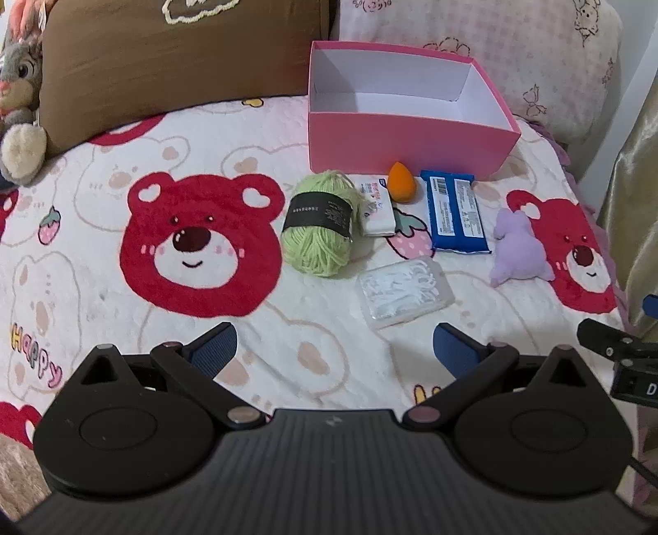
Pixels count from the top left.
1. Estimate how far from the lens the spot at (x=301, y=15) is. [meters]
0.373 m or so.
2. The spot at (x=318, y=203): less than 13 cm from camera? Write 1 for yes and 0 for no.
0
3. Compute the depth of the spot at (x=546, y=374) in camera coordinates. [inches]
It's 2.6 in away.
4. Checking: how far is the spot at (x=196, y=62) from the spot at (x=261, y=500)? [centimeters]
55.5 cm
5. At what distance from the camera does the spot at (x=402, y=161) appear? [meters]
It's 0.397 m away.
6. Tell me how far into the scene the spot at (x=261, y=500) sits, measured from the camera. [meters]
I'd estimate 0.037 m.
